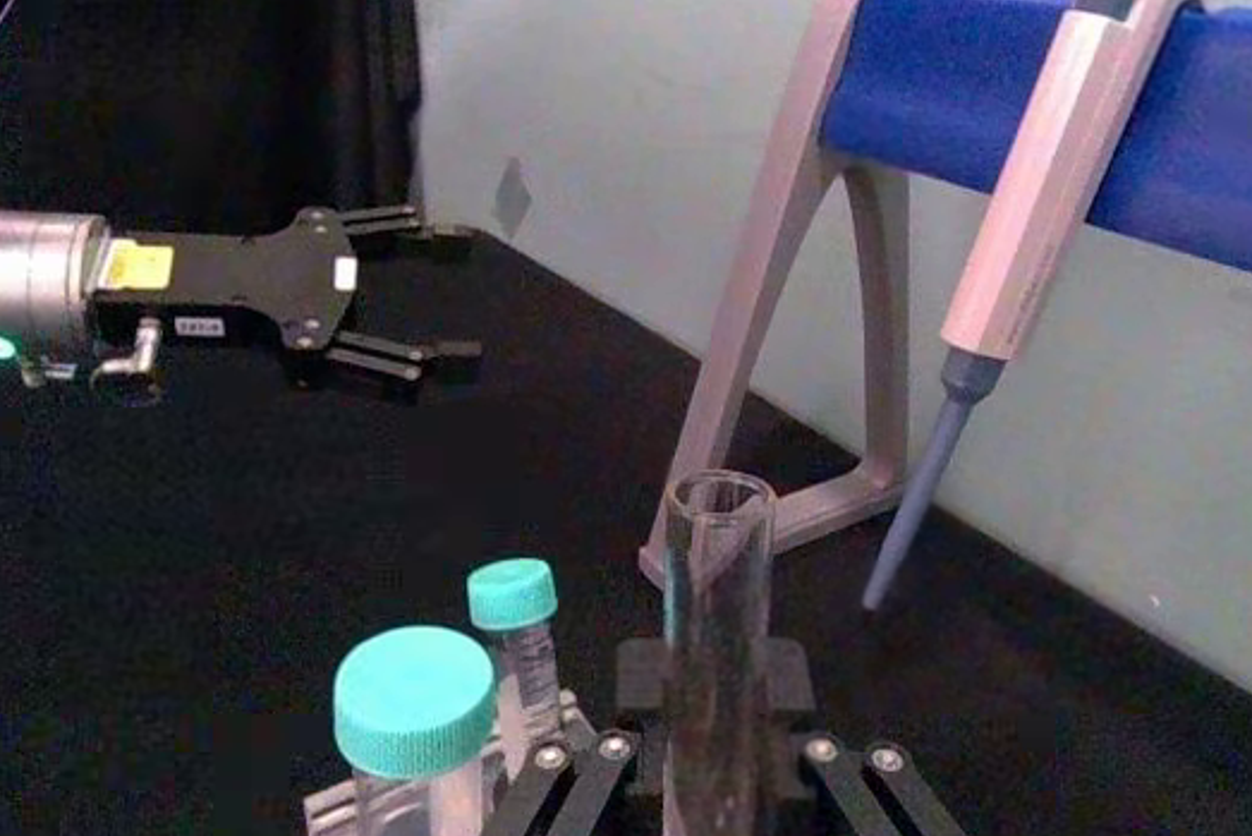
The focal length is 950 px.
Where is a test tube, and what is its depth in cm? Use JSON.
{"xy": [728, 786], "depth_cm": 14.2}
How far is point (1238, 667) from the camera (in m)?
0.406
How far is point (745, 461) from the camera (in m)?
0.553
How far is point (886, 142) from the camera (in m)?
0.352
